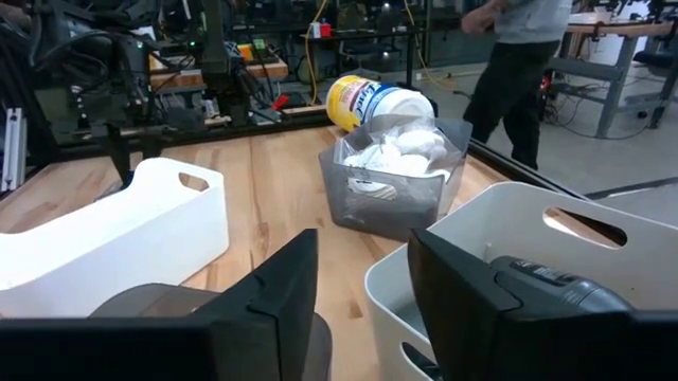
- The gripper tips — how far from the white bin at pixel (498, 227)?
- 25.0 cm.
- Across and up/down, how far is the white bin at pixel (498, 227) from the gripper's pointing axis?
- Right 13.8 cm / down 8.9 cm.
